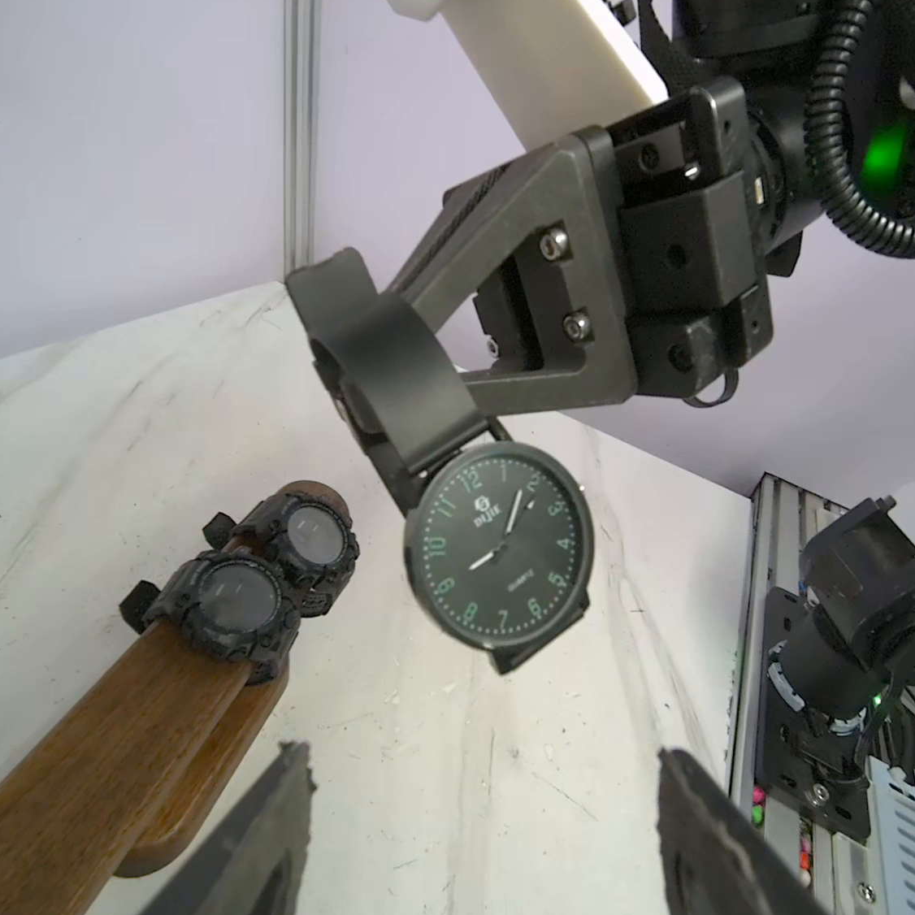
Query: The stand seen at (x=60, y=766) is the target. Which way does the black round-faced watch seen at (x=496, y=548) have to move in the image to reach it, right or left?
Result: Left
Query: Against the stand seen at (x=60, y=766) as a reference, what is the depth of the black round-faced watch seen at (x=496, y=548) relative to the camera? Answer farther or closer.
Result: Closer
Query: Down or up in the picture: which way must the black round-faced watch seen at (x=496, y=548) go to end up at the stand seen at (x=60, y=766)?
Result: Down
